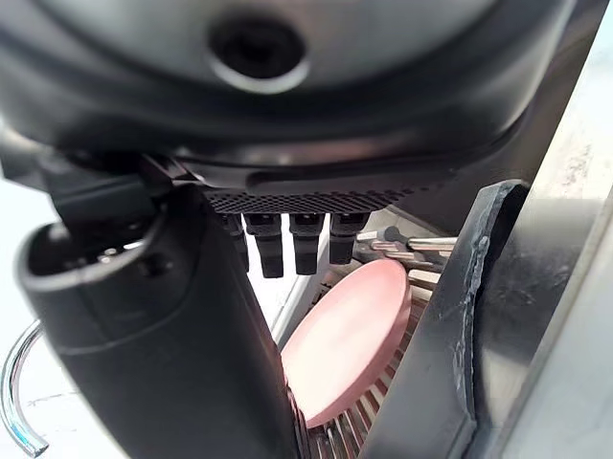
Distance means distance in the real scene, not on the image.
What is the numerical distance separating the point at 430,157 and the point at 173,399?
74mm

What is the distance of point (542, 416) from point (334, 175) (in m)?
0.070

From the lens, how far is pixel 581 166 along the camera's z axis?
8.1 centimetres

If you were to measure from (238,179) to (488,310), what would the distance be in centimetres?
8.0

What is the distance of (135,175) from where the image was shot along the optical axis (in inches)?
2.07

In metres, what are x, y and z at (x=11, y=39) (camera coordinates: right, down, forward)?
(-0.038, -0.026, 0.036)

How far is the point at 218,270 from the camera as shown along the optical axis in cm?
6.4

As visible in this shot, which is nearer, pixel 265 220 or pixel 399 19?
pixel 399 19

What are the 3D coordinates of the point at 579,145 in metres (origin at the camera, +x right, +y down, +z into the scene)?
(0.081, -0.028, 0.085)

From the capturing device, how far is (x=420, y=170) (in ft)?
0.210

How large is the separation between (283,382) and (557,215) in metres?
0.091

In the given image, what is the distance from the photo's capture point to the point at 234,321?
66 millimetres

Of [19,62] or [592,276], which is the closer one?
[19,62]

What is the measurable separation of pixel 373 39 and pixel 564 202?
7.6cm

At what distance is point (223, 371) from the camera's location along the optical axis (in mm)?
64

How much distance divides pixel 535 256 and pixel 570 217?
13mm

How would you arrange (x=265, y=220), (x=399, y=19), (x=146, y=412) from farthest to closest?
(x=265, y=220) > (x=146, y=412) > (x=399, y=19)

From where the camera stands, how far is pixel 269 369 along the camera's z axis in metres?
0.076

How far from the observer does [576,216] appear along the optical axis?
0.246 ft

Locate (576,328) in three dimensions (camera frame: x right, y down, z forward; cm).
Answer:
(6.0, 2.0, 6.4)

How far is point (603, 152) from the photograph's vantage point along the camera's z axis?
0.253 feet

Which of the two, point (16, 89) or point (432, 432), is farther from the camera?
point (432, 432)

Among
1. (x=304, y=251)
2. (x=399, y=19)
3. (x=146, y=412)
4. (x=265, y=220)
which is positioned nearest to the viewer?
(x=399, y=19)
